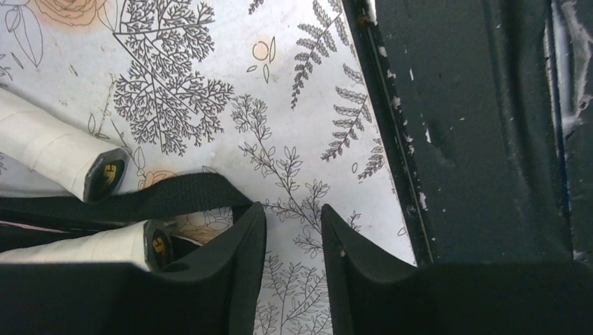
**Which direction, right or left, do you sweep the white racket handle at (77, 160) to get it closer to the gripper, as the camera sees it?**
right

**If the photo were rotated a quarter turn clockwise, would the white racket handle end up nearer the top or bottom?**
top

